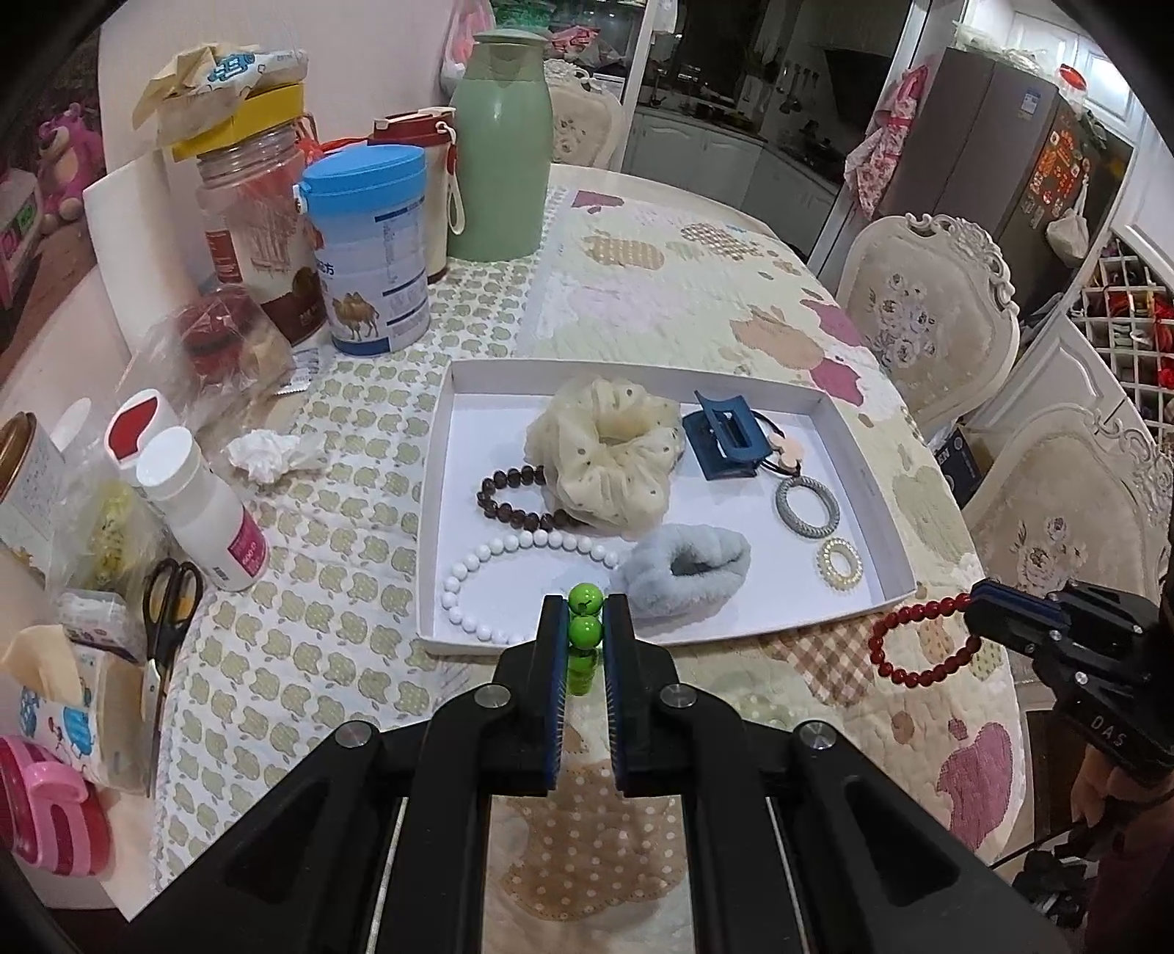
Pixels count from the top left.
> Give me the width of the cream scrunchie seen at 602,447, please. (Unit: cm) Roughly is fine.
10cm wide.
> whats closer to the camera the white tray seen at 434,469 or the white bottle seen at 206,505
The white bottle sits closer.
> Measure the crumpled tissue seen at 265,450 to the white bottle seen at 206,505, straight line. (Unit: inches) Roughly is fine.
About 3in apart.
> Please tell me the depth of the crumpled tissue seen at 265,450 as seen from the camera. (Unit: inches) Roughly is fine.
That's 10in.
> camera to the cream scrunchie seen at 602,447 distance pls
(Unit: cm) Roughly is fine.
The camera is 28cm from the cream scrunchie seen at 602,447.
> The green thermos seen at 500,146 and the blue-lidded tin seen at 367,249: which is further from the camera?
Farther: the green thermos
